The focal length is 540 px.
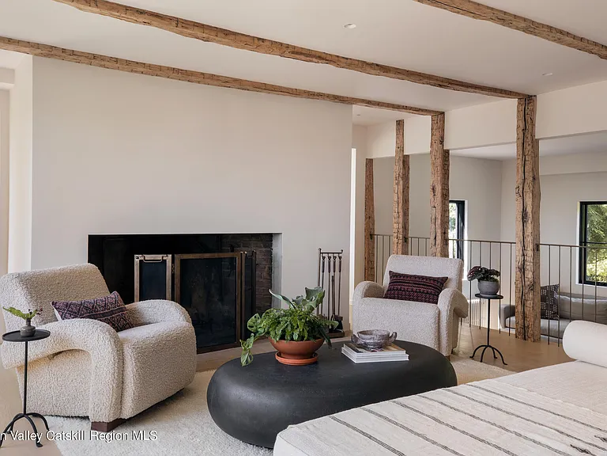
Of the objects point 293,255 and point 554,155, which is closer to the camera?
point 293,255

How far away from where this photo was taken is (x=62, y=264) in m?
4.23

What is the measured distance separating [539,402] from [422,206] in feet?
23.4

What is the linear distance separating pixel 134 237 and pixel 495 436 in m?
3.65

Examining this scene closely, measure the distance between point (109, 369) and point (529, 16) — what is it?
324cm

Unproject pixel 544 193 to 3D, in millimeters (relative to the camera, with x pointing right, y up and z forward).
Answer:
(4639, 663, 10383)

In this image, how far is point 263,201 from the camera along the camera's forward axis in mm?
5246

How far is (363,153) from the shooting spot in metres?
7.71

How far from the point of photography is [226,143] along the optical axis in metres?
5.02

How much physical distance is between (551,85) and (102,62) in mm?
4048

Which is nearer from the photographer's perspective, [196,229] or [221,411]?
[221,411]

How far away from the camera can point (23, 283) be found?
312cm

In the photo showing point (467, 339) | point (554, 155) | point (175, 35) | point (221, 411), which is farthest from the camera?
point (554, 155)

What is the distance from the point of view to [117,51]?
4.09 m

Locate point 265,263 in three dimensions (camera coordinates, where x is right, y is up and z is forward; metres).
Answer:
(-0.38, -0.36, 5.47)

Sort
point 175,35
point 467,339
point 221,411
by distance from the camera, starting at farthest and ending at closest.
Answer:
1. point 467,339
2. point 175,35
3. point 221,411

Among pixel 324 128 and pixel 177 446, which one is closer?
pixel 177 446

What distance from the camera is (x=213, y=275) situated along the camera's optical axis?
4.84 m

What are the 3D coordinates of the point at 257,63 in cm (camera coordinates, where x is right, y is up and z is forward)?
(-38, 135, 443)

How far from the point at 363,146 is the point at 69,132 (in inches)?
174

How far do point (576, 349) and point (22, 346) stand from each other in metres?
2.90

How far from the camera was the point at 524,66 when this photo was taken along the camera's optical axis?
453 cm

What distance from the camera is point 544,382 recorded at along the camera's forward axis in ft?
7.48
